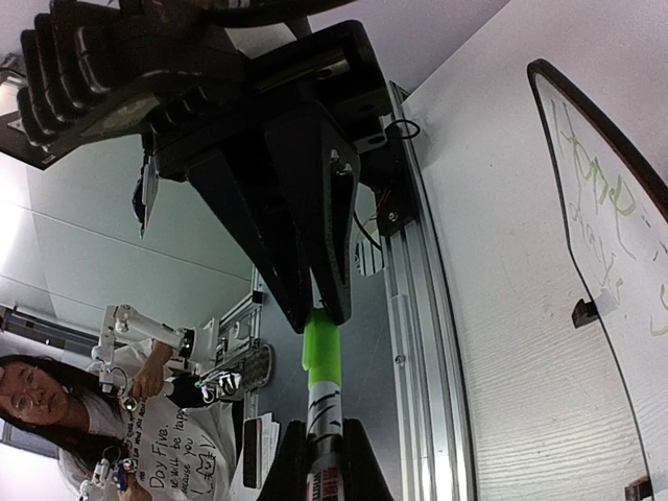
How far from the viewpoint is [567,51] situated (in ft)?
1.053

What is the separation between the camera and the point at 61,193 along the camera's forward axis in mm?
1283

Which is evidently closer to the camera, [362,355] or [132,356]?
[362,355]

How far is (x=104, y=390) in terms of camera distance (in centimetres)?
72.6

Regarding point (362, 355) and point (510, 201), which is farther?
point (362, 355)

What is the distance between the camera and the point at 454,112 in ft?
1.572

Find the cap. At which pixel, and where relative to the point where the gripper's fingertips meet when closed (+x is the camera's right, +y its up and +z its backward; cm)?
(325,346), offset (-0.3, 1.7, -3.3)

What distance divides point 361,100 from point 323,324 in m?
0.089

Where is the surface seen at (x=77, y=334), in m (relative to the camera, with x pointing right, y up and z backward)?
(-2.459, -0.816, -2.917)

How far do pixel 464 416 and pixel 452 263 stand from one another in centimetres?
17.9

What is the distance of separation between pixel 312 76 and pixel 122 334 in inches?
42.47

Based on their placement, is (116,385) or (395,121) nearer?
(395,121)

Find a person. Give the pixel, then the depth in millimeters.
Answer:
[63, 408], 702 millimeters

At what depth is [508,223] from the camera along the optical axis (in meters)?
0.358

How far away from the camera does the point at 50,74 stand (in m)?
0.047

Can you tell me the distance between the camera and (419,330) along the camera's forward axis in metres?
0.413

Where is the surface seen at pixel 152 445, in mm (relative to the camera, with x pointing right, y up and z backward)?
(-480, -535, -820)

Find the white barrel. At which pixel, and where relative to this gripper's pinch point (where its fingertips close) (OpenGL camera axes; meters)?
(326, 410), offset (-0.002, 0.004, -0.005)

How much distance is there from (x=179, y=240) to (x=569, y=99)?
169.5 cm

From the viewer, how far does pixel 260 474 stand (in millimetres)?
603

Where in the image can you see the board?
(637, 346)
